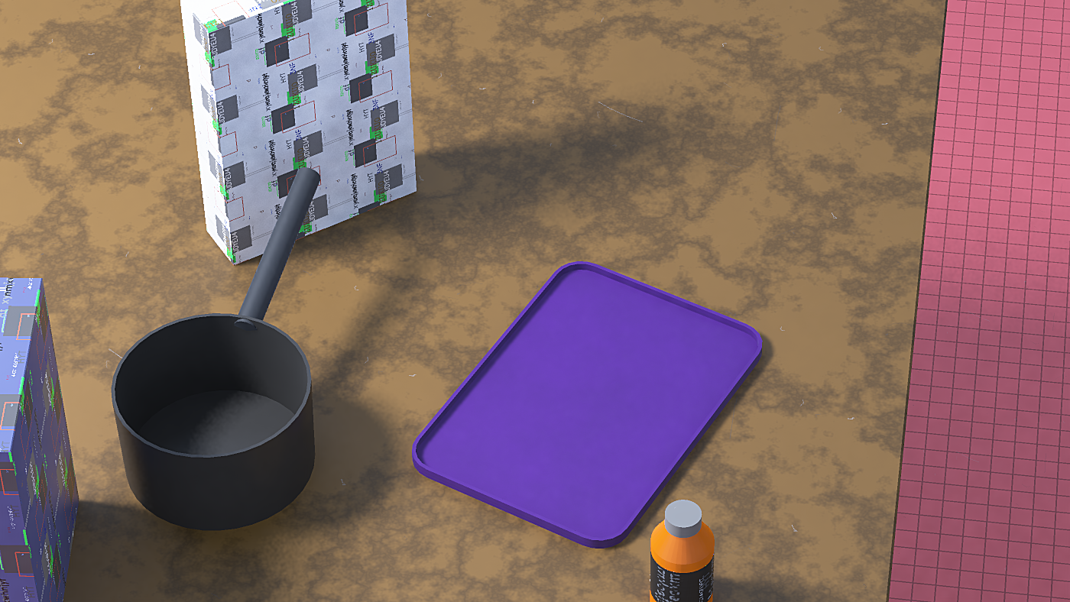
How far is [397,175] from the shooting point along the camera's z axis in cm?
313.5

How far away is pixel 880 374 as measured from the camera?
2.985 metres

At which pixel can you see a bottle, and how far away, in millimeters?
[682, 556], 2732 millimeters

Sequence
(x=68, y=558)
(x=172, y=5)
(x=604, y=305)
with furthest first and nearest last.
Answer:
1. (x=172, y=5)
2. (x=604, y=305)
3. (x=68, y=558)

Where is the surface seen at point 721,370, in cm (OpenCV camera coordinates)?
(16.6, 6.2, 298.7)

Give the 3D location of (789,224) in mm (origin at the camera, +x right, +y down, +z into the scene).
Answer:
(237, -71, 3124)

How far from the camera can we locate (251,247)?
10.146ft

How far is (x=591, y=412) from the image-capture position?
295.4cm

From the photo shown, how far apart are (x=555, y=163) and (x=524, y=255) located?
0.128m

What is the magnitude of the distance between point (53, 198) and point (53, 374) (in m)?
0.437

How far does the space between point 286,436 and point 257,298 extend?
6.16 inches

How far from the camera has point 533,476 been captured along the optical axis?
2901 millimetres

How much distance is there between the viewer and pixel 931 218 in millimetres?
4453

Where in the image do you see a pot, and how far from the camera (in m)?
(222,403), 2.967 m

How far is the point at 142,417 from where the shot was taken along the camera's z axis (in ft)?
9.657

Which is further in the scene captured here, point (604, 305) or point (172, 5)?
point (172, 5)

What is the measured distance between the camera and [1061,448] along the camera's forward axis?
4.157 metres

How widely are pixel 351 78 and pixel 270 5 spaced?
0.438 feet

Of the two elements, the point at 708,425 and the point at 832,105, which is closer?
the point at 708,425
